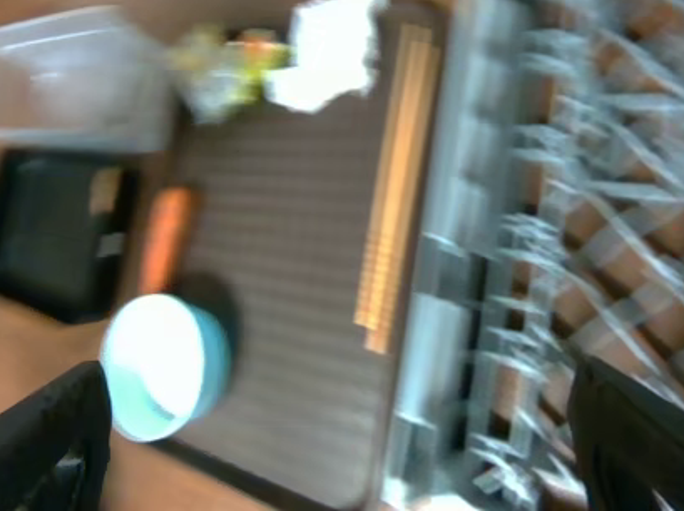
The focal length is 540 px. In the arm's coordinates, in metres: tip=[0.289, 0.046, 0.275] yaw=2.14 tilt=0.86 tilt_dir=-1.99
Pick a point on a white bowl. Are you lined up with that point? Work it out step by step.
White bowl: pixel (168, 358)
Going straight down, the gripper lands at: (597, 370)
Offset right in the picture: about -0.360 m
Offset up in the picture: about 0.003 m
Picture right, in the arm's axes = (cos(yaw), sin(yaw)) = (cos(2.14), sin(2.14)) = (-0.539, 0.842)
Picture up, in the arm's axes = (-sin(yaw), cos(yaw)) = (-0.842, -0.539)
Move = offset right * picture right + offset up * picture up = -0.360 * (-0.539, 0.842) + 0.003 * (-0.842, -0.539) = (0.192, -0.305) m
New position = tip + move = (0.289, 0.046) + (0.192, -0.305) = (0.481, -0.259) m
Length of the move = sqrt(0.192^2 + (-0.305)^2) = 0.360 m
Lined up (within 0.02 m)? 0.360 >= 0.02, so no
